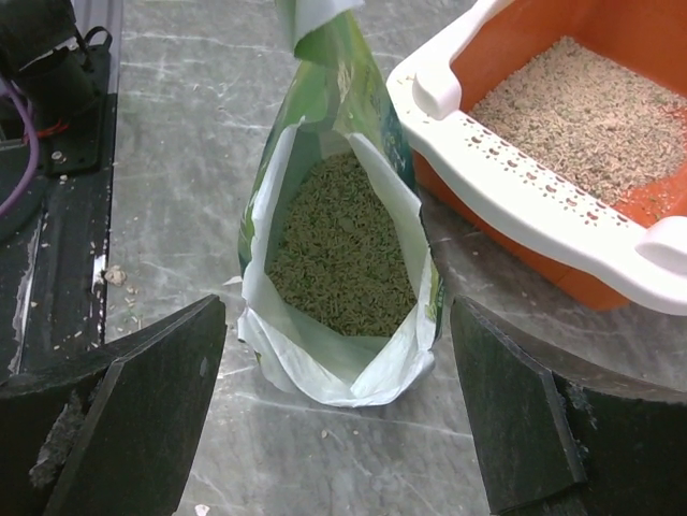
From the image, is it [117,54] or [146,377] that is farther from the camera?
[117,54]

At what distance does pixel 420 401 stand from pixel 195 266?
0.228m

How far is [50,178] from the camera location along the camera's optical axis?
0.427 metres

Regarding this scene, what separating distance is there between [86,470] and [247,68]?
1.701 feet

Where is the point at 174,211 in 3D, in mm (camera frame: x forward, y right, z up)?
(412, -174, 44)

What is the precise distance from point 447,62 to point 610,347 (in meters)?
0.268

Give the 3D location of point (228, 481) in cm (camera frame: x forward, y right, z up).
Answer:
(30.1, -8.9, -16.2)

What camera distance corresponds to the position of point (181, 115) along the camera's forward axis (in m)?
0.473

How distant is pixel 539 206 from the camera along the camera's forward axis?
281 millimetres

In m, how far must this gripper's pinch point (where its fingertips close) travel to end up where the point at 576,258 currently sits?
0.194

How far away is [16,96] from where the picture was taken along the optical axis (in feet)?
1.406

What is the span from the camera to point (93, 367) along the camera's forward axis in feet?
0.278

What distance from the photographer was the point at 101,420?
7.8 centimetres

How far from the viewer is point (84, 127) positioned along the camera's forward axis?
0.453 meters

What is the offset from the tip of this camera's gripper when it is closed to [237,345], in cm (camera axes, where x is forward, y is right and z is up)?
(20.0, -8.9, -5.6)

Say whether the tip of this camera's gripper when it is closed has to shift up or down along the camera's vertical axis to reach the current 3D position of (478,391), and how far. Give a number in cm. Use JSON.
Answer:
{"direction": "down", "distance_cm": 2.0}

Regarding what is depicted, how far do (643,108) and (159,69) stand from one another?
56.7cm

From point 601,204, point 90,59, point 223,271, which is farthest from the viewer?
point 90,59

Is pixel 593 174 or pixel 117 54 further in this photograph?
pixel 117 54

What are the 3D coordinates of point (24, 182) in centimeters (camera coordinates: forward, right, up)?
(41.3, -32.4, 7.3)

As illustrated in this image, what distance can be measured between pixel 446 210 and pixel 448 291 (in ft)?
0.284

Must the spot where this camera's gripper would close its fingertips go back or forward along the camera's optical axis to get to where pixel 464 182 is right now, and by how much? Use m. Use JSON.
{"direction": "forward", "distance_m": 0.146}

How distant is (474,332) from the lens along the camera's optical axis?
0.400ft

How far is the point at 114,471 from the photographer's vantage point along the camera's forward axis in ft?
0.272

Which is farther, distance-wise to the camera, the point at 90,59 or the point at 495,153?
the point at 90,59

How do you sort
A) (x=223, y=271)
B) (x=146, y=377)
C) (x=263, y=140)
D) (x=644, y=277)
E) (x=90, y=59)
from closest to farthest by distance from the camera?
1. (x=146, y=377)
2. (x=644, y=277)
3. (x=223, y=271)
4. (x=263, y=140)
5. (x=90, y=59)

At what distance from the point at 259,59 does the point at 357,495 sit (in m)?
0.483
